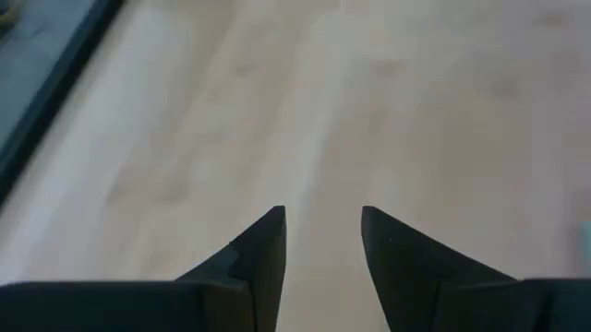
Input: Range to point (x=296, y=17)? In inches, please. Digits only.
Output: 12.5
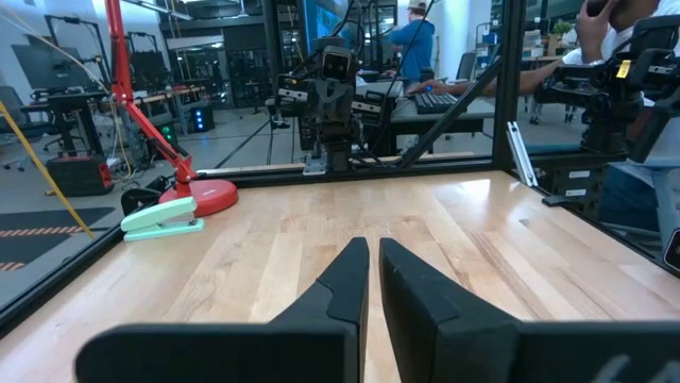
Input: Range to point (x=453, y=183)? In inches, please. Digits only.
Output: 27.9
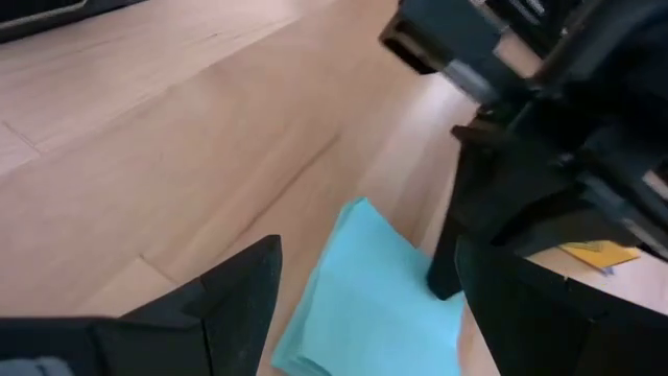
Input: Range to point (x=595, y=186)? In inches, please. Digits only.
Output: 5.1
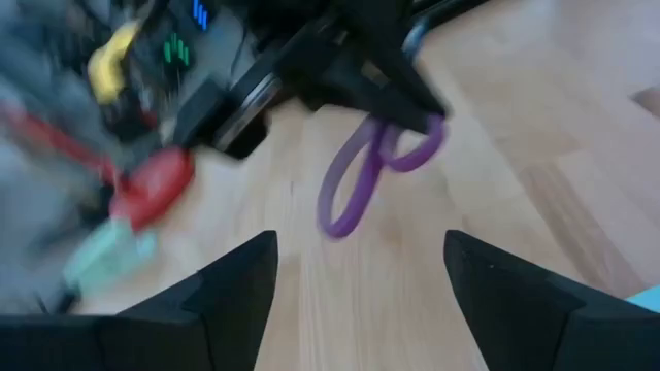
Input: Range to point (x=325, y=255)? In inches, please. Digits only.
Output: 11.4
